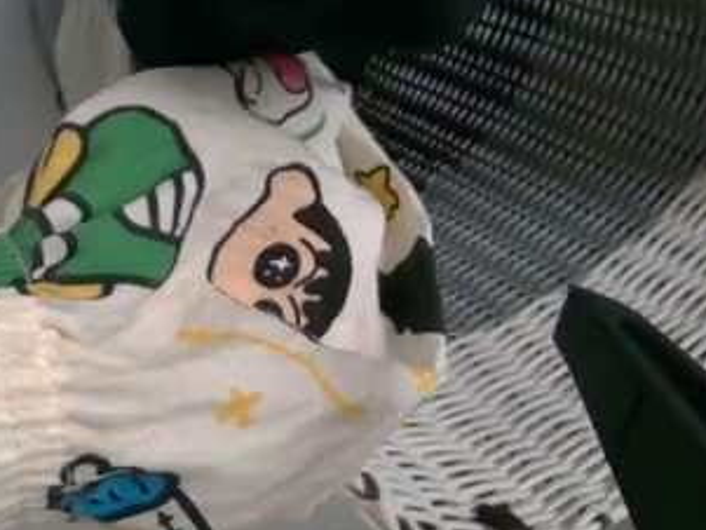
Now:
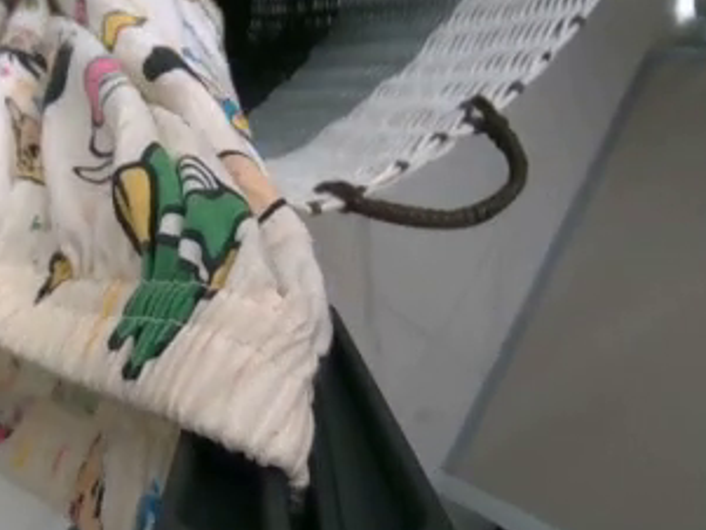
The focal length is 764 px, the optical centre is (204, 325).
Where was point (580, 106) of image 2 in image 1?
hidden
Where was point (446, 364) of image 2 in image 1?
hidden
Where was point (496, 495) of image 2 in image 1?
out of view
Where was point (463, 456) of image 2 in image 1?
out of view
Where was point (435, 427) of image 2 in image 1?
out of view
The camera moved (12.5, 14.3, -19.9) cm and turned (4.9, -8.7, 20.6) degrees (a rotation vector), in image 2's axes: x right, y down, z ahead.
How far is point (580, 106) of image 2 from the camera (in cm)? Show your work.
Match in image 1: hidden, so can't triangulate
Depth: about 128.9 cm
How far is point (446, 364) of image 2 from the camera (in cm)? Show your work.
Match in image 1: hidden, so can't triangulate
Depth: about 129.1 cm
